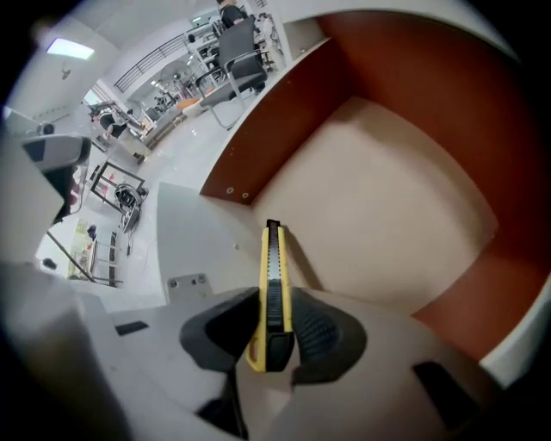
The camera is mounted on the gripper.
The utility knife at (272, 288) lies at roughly 11 cm from the camera.
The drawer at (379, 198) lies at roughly 13 cm from the camera.
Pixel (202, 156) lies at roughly 129 cm from the camera.
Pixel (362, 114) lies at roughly 14 cm from the camera.
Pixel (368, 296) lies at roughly 13 cm from the camera.
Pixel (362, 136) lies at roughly 14 cm from the camera.
